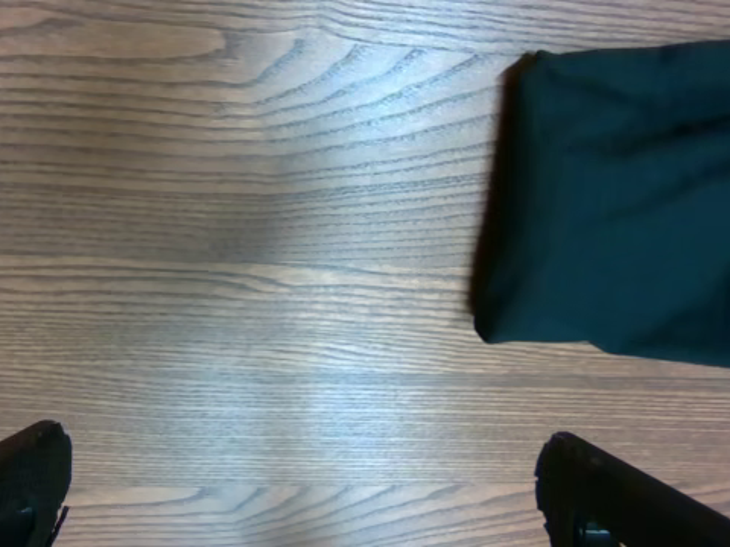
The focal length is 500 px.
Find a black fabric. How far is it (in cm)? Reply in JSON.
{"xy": [634, 251], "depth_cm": 30.5}
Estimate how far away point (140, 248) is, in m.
0.28
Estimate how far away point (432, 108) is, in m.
0.27
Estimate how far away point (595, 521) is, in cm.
7.8
